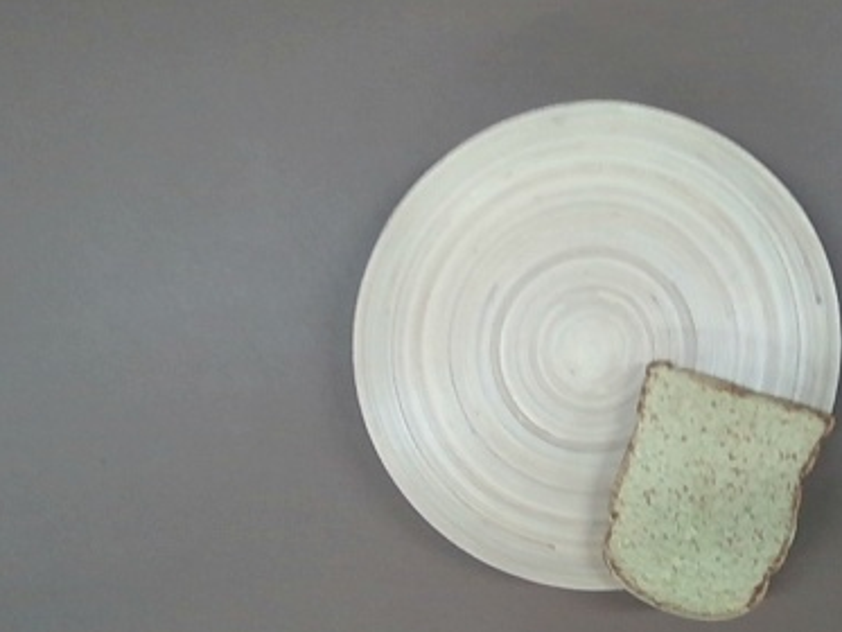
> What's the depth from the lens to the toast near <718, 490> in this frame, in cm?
53.4 cm
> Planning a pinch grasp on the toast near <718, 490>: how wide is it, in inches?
4.4 in
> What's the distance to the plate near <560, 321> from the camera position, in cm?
57.2 cm
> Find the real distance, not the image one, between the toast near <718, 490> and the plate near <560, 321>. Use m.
0.148 m
